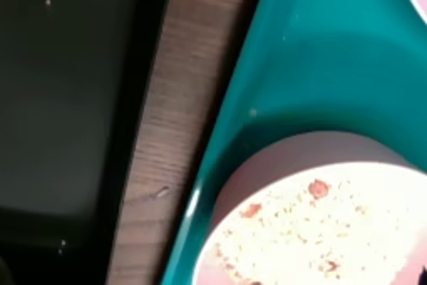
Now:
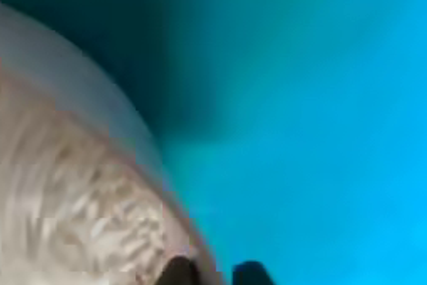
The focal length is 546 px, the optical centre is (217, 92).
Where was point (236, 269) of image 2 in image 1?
on the gripper
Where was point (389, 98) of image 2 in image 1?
out of view
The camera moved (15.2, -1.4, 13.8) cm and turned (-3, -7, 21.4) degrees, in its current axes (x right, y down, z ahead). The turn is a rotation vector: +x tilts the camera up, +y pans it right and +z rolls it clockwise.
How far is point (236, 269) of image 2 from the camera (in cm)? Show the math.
Same point in image 1: it moves with the camera, so can't triangulate
Depth by eye ≈ 8.7 cm
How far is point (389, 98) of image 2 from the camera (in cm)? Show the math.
Same point in image 1: out of view, so can't triangulate
Depth by eye ≈ 11.6 cm
